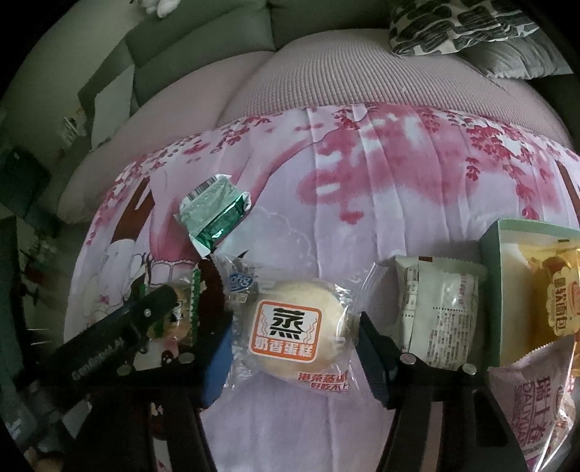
Please verify whether the lens is less than 0.054 m from point (398, 319). True or false?
=> false
How far back from the lens is point (296, 334) in m?
=> roughly 0.098 m
From this vantage point, how far off is point (413, 328) in m?
=> roughly 0.105 m
From where the camera stands, is point (406, 163) or point (332, 327) closer?
=> point (332, 327)
What's the 3D distance point (343, 396) to point (296, 334) in m?
=> roughly 0.063 m
